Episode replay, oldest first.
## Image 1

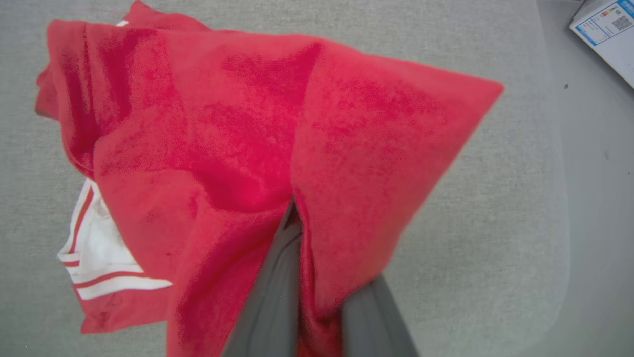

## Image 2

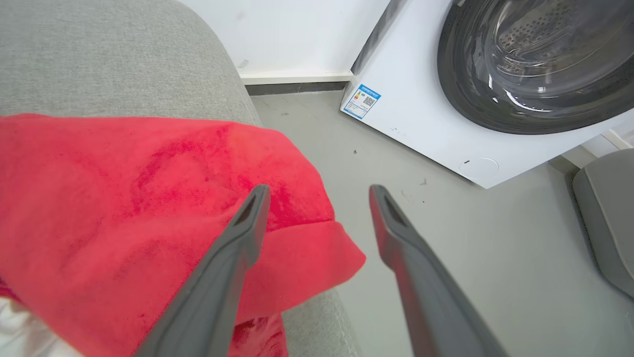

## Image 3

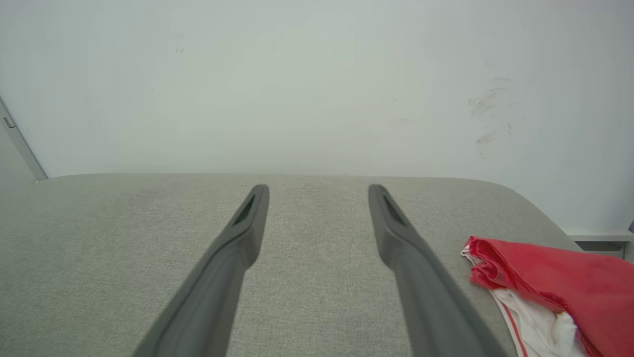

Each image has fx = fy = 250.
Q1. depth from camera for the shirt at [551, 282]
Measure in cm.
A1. 24.0

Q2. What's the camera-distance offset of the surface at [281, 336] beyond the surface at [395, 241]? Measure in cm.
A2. 15.1

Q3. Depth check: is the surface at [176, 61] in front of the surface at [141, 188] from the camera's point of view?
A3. nope

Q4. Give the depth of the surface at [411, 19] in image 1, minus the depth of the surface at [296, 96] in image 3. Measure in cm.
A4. -44.4

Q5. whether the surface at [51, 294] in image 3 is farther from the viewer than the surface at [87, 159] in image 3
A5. nope

